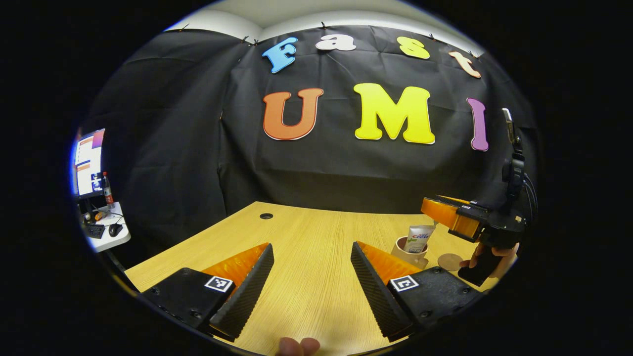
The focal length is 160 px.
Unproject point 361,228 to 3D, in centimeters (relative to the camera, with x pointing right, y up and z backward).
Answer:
(15.2, -17.4, -48.5)

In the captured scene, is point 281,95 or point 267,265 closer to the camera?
point 267,265

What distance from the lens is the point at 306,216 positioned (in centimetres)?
57.0

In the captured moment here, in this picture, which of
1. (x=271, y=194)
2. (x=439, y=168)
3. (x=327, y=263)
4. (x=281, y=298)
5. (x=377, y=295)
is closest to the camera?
(x=377, y=295)

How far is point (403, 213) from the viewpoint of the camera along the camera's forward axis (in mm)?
574

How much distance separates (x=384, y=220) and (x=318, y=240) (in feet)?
0.907

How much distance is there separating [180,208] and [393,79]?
44.71 inches

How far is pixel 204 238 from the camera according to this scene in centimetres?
35.5

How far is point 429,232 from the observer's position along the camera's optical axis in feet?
0.680

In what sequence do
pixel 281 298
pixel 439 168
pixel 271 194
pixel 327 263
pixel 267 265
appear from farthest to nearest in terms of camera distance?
pixel 271 194
pixel 439 168
pixel 327 263
pixel 281 298
pixel 267 265

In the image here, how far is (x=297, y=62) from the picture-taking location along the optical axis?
0.592m

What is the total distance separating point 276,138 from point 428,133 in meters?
0.649

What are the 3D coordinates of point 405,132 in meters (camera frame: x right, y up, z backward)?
(0.359, 0.224, -0.524)

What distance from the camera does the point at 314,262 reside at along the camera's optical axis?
1.059 ft

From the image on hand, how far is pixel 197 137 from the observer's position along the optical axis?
21.05 inches

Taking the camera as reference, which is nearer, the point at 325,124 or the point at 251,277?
the point at 251,277

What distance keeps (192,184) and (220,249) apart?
1.352ft

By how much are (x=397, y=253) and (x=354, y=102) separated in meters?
0.622

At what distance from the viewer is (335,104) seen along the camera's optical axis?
0.586 m

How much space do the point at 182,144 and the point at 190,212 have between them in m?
0.340

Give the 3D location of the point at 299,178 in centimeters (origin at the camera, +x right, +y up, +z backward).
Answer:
(-6.2, 1.6, -64.7)

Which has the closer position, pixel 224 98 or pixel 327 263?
pixel 327 263

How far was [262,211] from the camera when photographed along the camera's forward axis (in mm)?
589
